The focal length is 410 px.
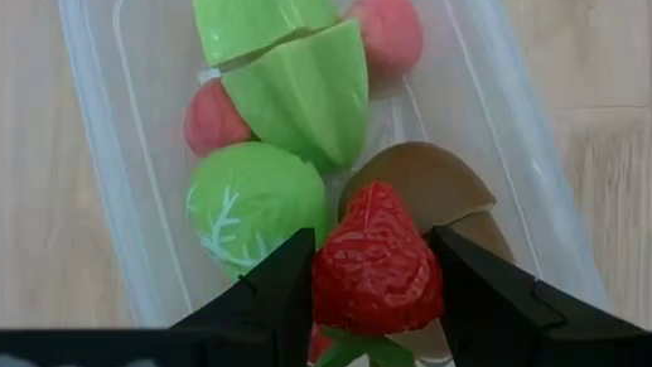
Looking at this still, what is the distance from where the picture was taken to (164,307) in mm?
164

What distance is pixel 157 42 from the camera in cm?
17.0

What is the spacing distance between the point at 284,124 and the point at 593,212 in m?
0.12

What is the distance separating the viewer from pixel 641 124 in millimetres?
152

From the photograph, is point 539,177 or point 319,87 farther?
point 539,177

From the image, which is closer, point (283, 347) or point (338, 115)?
point (283, 347)

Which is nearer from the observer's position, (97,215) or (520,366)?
(520,366)

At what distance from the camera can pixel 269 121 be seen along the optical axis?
12.7 cm

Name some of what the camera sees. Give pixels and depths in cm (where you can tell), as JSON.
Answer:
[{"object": "green leafy ball", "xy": [251, 203], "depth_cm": 11.5}, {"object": "strawberry", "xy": [376, 276], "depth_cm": 8.4}, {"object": "clear tub", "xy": [100, 97]}]

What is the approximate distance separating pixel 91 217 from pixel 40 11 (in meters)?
0.09

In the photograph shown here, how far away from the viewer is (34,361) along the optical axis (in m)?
0.04

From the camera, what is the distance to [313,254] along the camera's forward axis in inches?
3.59

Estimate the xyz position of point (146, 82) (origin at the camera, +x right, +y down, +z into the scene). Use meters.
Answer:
(-0.074, -0.042, 0.169)

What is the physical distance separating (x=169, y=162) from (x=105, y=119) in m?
0.03

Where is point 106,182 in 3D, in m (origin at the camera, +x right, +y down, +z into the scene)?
(-0.090, -0.001, 0.169)

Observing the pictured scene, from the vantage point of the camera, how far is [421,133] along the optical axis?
6.27 inches

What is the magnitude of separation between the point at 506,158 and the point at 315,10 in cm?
9.1

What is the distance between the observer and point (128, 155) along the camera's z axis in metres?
0.17
